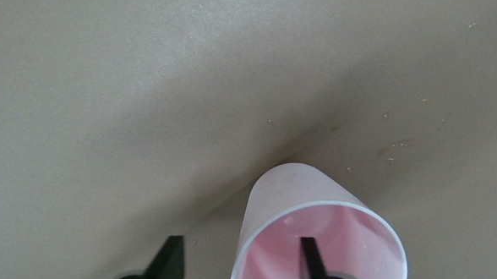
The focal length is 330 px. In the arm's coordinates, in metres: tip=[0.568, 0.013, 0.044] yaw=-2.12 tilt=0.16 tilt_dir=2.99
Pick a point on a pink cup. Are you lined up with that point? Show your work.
Pink cup: at (296, 202)
Where the gripper would land: (241, 253)
Gap right in the image ~ 0.024 m
Gap up in the image ~ 0.038 m
Image right, in the arm's axes = (cos(yaw), sin(yaw)) = (cos(-2.12), sin(-2.12)) = (-0.522, -0.853)
Image up, in the arm's axes = (-sin(yaw), cos(yaw)) = (0.853, -0.522)
Move = gap right * image right + gap up * image up = 0.024 * (-0.522, -0.853) + 0.038 * (0.853, -0.522) = (0.020, -0.040) m
Target = tip + move = (0.568, 0.013) + (0.020, -0.040) = (0.588, -0.027) m
Distance to move = sqrt(0.020**2 + (-0.040)**2) = 0.045 m
Lined up (within 0.02 m)? 0.045 >= 0.02, so no
